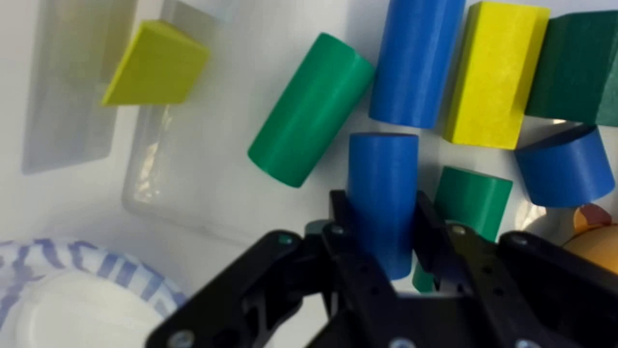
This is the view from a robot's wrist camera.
| depth difference (point [107, 201] farther than the blue cylinder @ [384, 169]) (cm) | 4.5 |
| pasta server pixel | No pasta server visible. |
